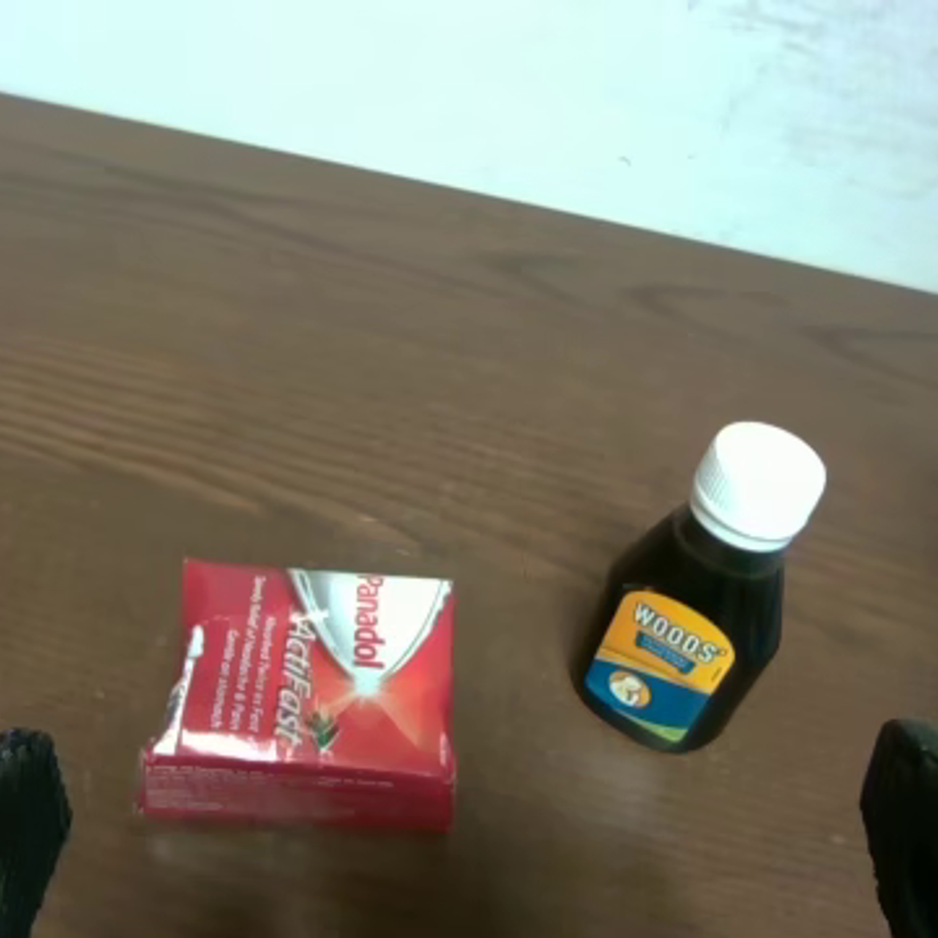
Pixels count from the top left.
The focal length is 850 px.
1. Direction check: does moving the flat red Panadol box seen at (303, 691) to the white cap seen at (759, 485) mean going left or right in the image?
right
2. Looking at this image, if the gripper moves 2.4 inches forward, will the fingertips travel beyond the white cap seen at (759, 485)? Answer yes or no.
No
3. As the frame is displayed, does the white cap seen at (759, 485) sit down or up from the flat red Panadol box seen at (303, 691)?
up
